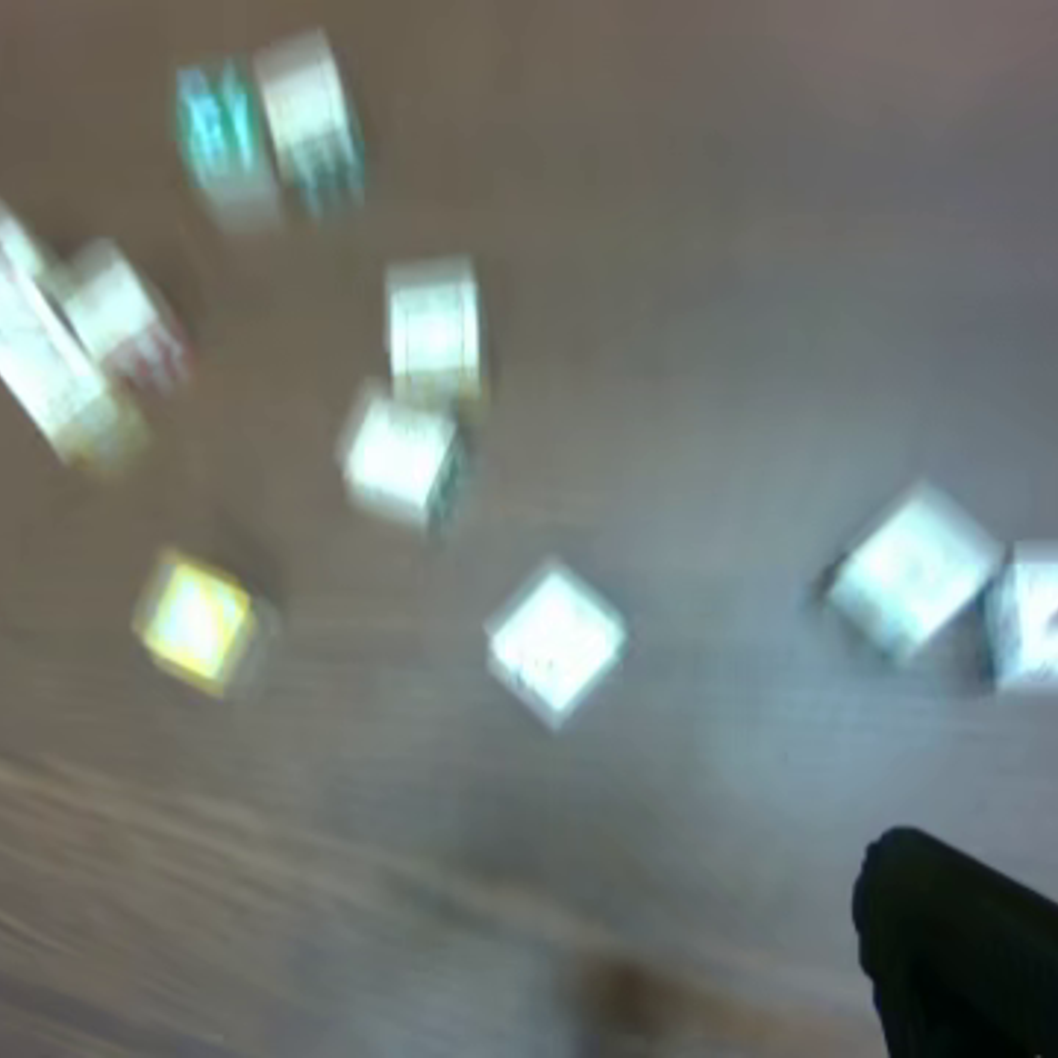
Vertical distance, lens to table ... 31 centimeters
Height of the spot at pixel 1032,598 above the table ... 3 centimeters
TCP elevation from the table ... 22 centimeters
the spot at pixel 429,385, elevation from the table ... 3 centimeters
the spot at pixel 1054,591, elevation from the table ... 3 centimeters
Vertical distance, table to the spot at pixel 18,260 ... 3 centimeters
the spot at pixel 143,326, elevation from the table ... 3 centimeters
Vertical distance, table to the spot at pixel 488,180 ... 0 centimeters
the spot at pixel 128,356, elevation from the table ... 2 centimeters
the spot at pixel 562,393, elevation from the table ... 0 centimeters
